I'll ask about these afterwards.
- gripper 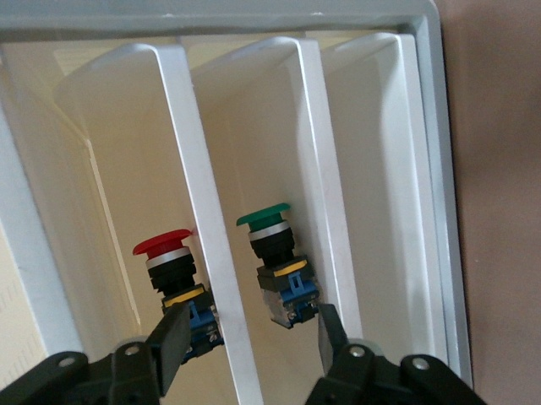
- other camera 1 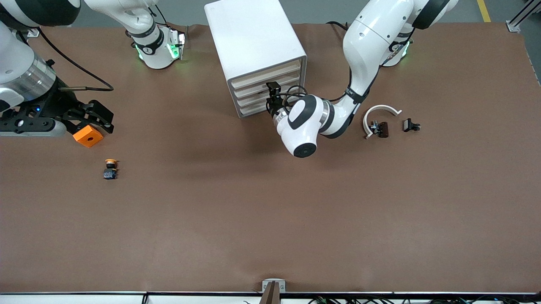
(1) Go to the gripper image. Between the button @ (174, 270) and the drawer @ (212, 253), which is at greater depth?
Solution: button
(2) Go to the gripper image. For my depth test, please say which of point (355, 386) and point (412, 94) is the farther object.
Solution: point (412, 94)
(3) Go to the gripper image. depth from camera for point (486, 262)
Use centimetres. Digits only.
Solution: 19.6
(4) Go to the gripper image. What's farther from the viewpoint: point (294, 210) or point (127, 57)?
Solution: point (294, 210)
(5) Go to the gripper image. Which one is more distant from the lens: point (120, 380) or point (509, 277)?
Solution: point (509, 277)
